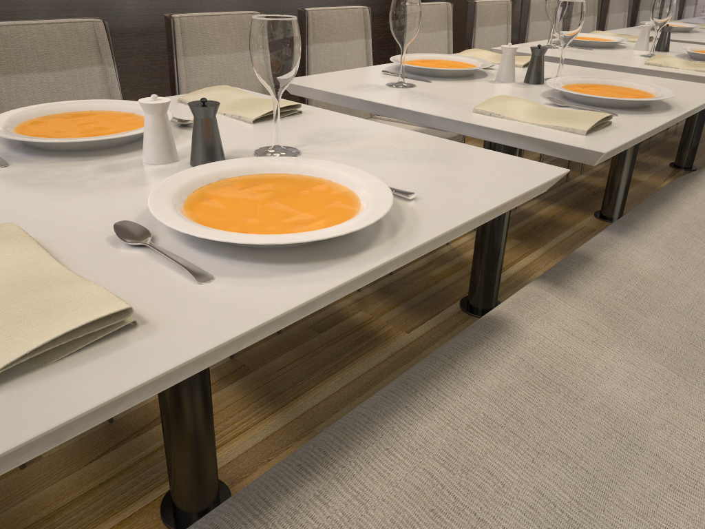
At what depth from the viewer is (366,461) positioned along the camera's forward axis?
0.76 m

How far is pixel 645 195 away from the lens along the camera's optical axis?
3.19 metres

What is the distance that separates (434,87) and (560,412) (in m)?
1.04

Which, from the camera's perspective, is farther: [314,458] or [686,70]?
[686,70]

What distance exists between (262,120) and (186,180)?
1.58ft

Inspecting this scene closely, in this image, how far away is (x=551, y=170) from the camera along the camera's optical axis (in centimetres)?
105

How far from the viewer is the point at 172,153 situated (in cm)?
101

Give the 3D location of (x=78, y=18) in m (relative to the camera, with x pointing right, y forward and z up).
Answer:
(-0.75, 1.67, 0.60)

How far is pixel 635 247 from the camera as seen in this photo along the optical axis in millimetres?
1378

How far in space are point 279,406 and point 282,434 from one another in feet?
0.35

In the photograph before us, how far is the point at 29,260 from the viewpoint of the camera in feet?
2.13

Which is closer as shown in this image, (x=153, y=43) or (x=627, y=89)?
(x=627, y=89)

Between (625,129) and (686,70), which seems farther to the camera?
(686,70)

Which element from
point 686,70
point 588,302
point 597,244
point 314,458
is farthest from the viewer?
point 686,70

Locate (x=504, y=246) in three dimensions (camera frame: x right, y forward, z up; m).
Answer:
(0.49, 1.97, -0.03)

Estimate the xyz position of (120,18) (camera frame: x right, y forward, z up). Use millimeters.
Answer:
(-1061, 2785, 1007)

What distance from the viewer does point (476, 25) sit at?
10.0 ft

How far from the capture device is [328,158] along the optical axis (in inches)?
42.0

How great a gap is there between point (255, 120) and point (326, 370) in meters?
0.79

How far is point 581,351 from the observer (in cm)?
103

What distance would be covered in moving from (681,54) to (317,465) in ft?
8.23

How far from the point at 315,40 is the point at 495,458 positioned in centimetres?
184

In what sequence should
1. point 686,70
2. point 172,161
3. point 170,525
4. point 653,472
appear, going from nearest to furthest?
point 653,472
point 172,161
point 170,525
point 686,70
